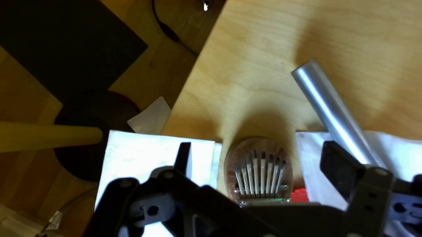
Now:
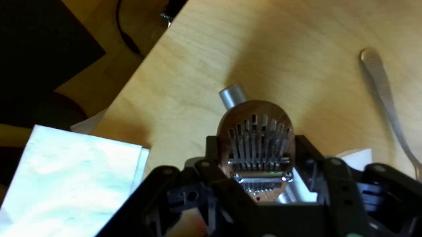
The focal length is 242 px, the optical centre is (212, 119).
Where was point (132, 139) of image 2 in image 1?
[203, 134]
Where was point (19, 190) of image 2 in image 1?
hidden
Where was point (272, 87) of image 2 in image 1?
[352, 56]
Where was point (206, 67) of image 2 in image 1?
[272, 46]
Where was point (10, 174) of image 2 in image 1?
[85, 169]
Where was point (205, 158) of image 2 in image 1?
on the gripper
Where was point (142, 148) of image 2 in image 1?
[215, 143]
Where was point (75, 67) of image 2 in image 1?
[123, 65]
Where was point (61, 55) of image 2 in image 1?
[109, 55]
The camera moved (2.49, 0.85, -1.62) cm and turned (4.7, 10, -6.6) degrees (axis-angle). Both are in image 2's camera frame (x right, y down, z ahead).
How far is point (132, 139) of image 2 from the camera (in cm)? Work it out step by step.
In image 1: (203, 134)
Lens distortion: small
With the camera's turn undone = (203, 134) rotated by (-4.7, -10, 6.6) degrees = (157, 151)
Shift in x = 157 - 132 = 25 px
Pixels from centre = 157 - 212 = -55 px
Depth = (focal length * move right - pixels from centre * move ahead) / shift = (242 * 2.49 - (-55) * (-1.62)) / 25 = (602.58 - 89.1) / 25 = 513.48 / 25 = 20.5 cm
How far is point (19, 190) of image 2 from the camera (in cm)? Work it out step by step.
In image 1: hidden, so can't triangulate
Depth by eye ~ 18.7 cm
